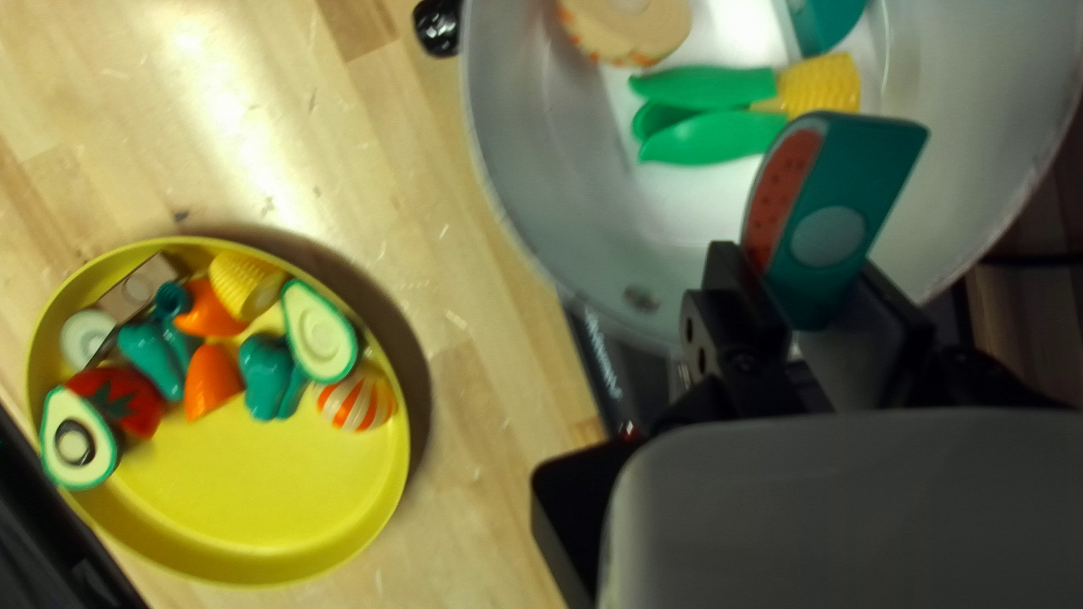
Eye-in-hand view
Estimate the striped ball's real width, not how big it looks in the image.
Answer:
The striped ball is roughly 4.5 cm across.
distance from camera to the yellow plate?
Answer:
From the lens, the yellow plate is about 42.7 cm away.
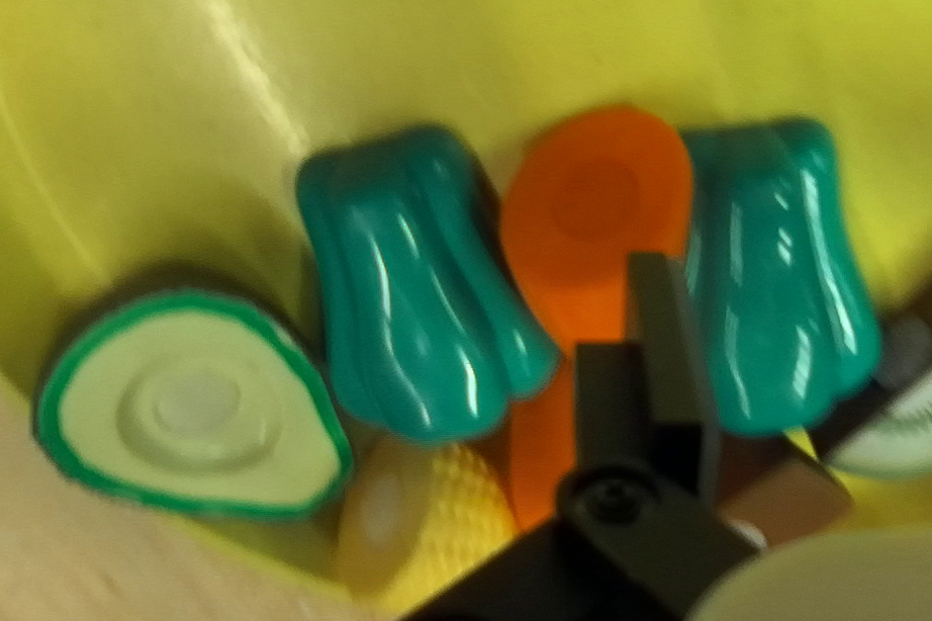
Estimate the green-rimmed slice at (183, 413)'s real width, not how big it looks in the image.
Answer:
The green-rimmed slice at (183, 413) is roughly 5.4 cm across.
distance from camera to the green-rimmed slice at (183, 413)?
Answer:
From the lens, the green-rimmed slice at (183, 413) is about 20.9 cm away.
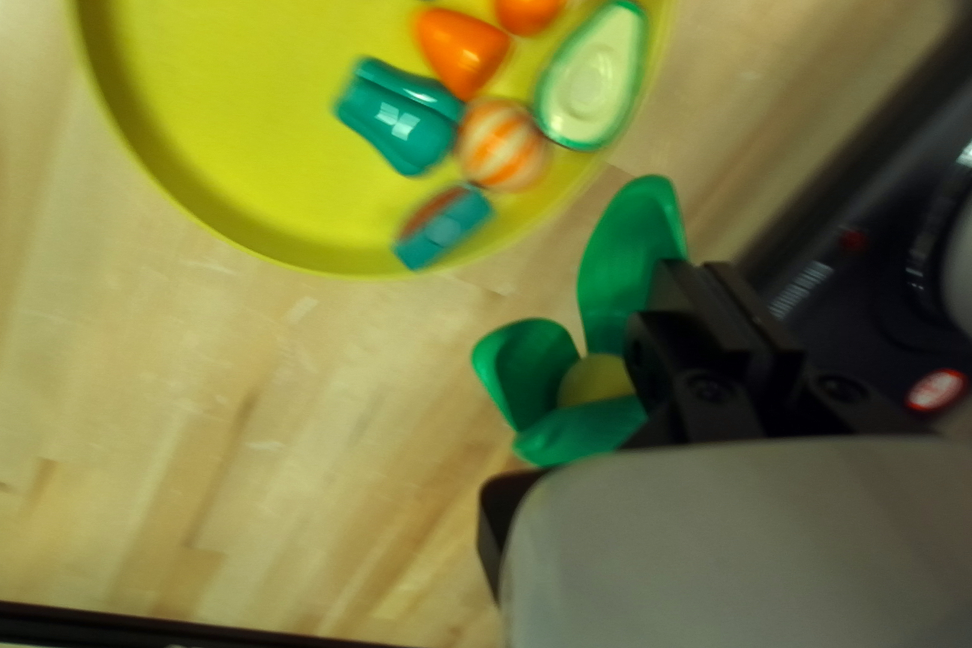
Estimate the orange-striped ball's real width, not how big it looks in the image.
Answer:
The orange-striped ball is roughly 4.4 cm across.
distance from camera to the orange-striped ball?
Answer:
From the lens, the orange-striped ball is about 30.0 cm away.
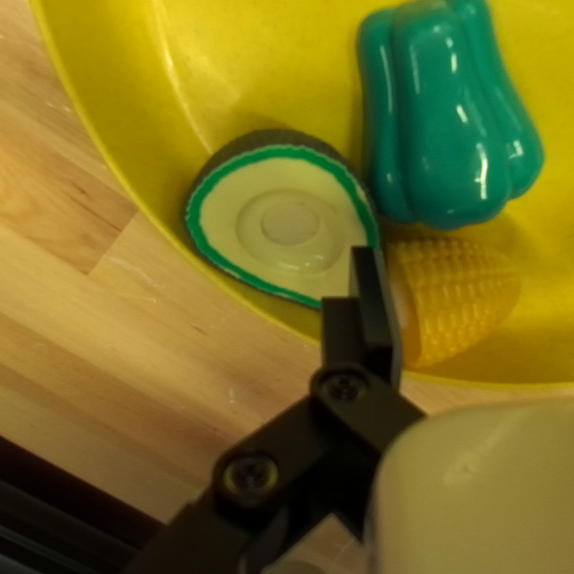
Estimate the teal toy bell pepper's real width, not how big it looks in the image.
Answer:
The teal toy bell pepper is roughly 3.8 cm across.
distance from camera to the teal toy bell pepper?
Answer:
From the lens, the teal toy bell pepper is about 14.6 cm away.
